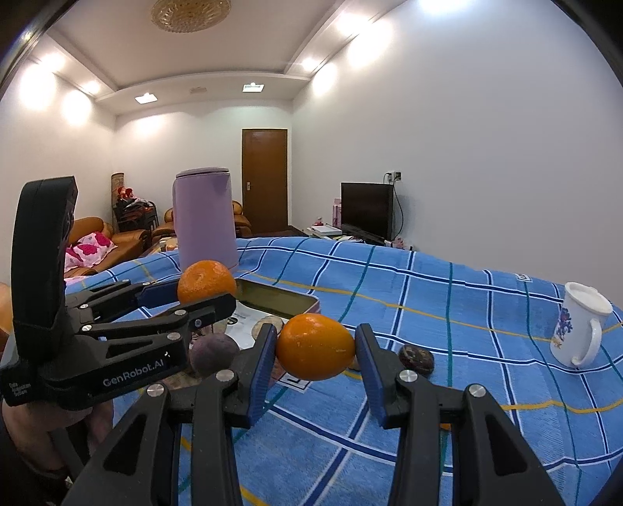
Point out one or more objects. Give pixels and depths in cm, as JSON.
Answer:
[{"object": "blue checked tablecloth", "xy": [448, 311], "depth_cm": 32.6}]

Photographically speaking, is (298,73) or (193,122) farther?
(193,122)

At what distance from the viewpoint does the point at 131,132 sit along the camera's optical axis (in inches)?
115.88

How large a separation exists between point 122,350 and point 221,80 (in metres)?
4.260

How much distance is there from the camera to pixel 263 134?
394.2 centimetres

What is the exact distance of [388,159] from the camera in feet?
5.906

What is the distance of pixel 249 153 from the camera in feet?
13.018

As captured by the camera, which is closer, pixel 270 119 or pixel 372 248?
pixel 372 248

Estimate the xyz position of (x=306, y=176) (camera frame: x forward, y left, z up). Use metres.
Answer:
(3.591, 0.121, 1.452)

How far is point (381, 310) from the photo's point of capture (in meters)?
0.339

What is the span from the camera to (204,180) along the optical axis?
1.312 ft

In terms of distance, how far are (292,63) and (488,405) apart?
3.893 m

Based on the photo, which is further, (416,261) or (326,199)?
(326,199)

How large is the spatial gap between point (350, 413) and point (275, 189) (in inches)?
178.36

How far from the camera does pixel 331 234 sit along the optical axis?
7.643 ft

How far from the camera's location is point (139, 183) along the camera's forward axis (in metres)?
3.322

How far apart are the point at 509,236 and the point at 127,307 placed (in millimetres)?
1449

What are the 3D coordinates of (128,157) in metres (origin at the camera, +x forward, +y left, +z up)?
(3.076, 3.430, 2.049)
